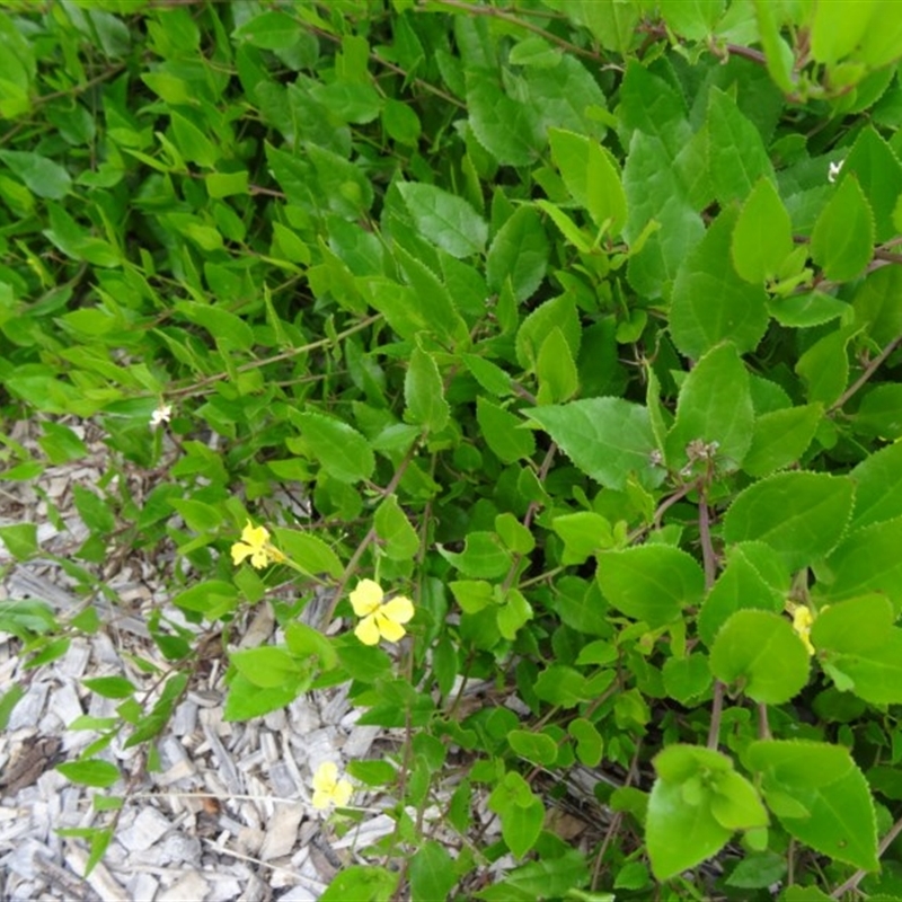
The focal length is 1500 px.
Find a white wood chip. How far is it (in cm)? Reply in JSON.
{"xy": [282, 831], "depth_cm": 67.8}
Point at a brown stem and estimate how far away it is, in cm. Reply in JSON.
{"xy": [365, 539], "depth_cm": 59.3}
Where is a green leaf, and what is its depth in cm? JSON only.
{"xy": [661, 210], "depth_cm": 56.6}
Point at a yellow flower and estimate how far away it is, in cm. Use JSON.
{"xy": [379, 613], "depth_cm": 52.4}
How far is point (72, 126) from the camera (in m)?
0.771
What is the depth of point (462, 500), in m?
0.652
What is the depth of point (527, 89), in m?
0.620
